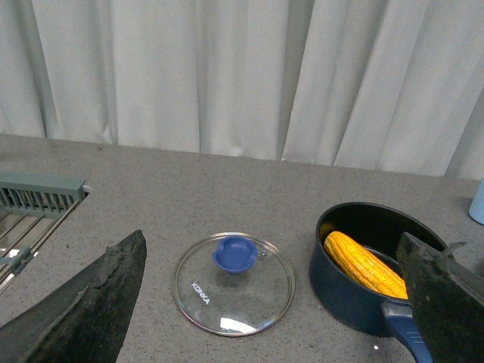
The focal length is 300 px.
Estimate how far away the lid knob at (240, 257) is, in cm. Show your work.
Real span ≈ 5.4 cm
Endpoints: (219, 245), (253, 264)
Apparent span = √((253 - 219)² + (264 - 245)²) = 39 px
Depth = focal length × real span / apparent span = 300 × 5.4 / 39 = 41.5 cm
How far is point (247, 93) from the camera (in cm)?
63.7
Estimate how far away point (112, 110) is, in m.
0.71
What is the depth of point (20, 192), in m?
0.61
